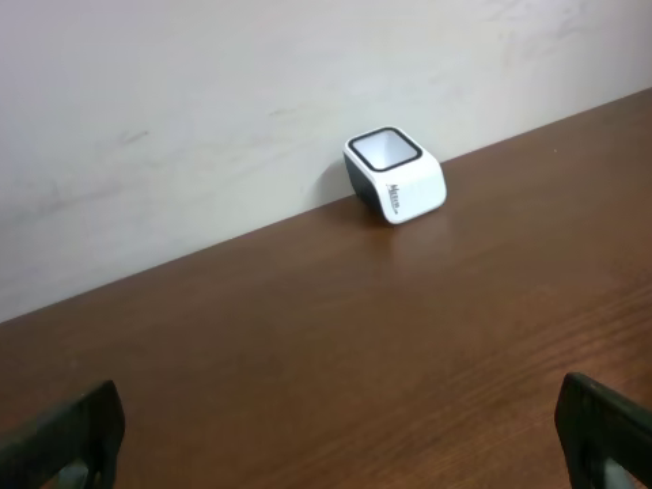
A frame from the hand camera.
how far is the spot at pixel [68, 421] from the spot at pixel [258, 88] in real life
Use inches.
about 21.4 in
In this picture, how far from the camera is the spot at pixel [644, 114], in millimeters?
about 649 mm
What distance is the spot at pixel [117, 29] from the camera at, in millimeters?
about 505 mm
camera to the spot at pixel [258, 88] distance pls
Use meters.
about 0.572 m
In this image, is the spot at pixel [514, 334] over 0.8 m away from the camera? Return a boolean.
false
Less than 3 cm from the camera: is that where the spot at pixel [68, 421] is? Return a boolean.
false
